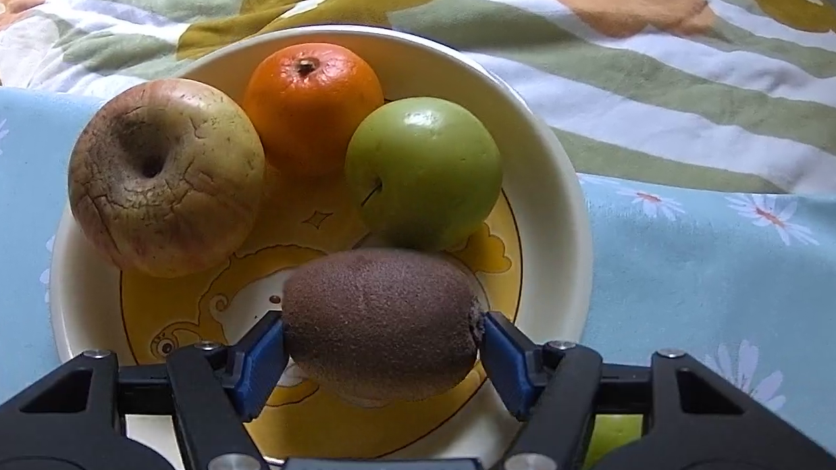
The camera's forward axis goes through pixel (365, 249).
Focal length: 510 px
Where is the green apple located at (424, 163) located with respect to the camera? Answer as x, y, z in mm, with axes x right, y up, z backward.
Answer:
(14, 13, -162)
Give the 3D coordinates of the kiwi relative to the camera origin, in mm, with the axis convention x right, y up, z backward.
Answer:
(1, -30, -123)
